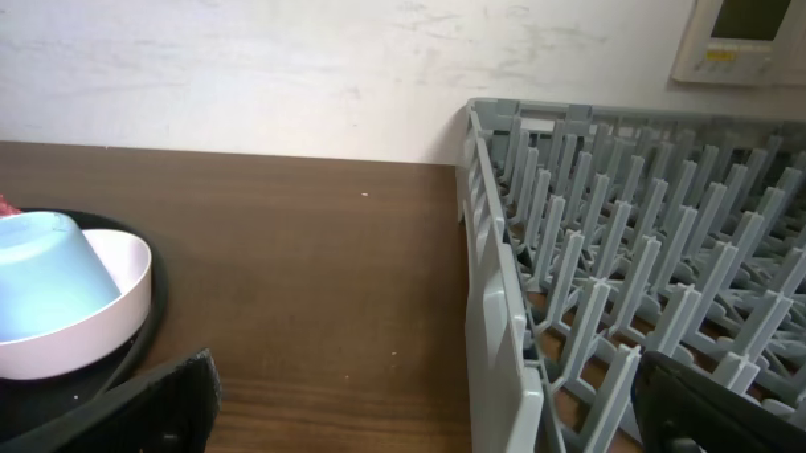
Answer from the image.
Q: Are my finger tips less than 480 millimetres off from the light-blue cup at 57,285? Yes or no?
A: yes
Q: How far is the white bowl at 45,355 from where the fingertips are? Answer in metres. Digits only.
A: 0.29
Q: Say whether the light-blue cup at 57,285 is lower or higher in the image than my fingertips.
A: higher
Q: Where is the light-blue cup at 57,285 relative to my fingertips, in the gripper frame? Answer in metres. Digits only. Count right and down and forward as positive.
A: -0.23, 0.08, 0.15
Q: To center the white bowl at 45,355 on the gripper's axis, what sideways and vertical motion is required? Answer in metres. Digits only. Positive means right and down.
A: -0.23, 0.12
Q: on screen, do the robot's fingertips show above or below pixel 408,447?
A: above
